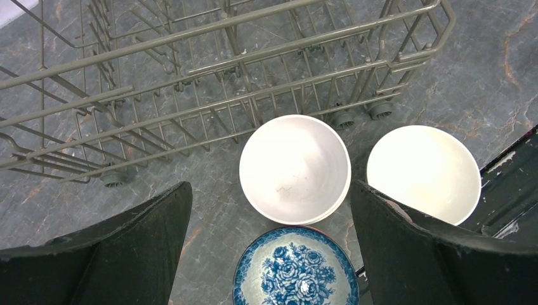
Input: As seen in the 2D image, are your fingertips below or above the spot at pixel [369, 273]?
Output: Above
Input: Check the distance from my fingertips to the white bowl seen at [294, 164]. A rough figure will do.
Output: Approx. 17 cm
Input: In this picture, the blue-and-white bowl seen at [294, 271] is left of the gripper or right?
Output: Right
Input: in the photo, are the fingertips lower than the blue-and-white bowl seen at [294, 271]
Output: No
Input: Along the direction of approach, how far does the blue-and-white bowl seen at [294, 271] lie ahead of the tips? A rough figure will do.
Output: Approx. 1 cm
